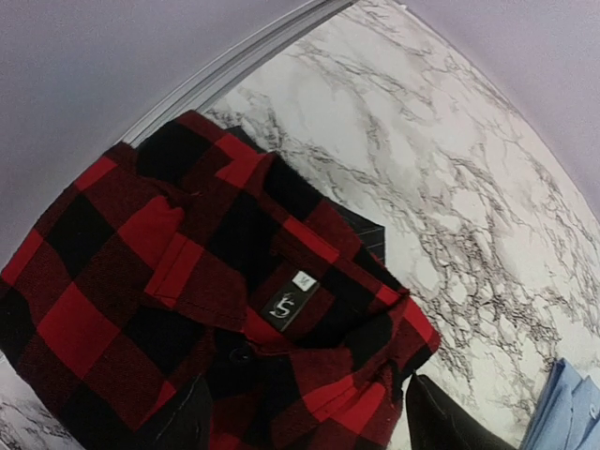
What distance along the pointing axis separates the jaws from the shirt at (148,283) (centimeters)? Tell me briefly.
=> Approx. 6.6 cm.
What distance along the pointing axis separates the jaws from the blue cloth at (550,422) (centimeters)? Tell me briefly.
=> Approx. 9.2 cm.
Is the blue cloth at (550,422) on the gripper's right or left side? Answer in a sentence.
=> I'd say right.
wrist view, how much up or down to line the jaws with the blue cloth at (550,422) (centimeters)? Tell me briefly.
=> Around 27.3 cm down, I think.
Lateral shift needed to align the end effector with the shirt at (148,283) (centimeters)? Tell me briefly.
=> 8.6 cm to the left, approximately.
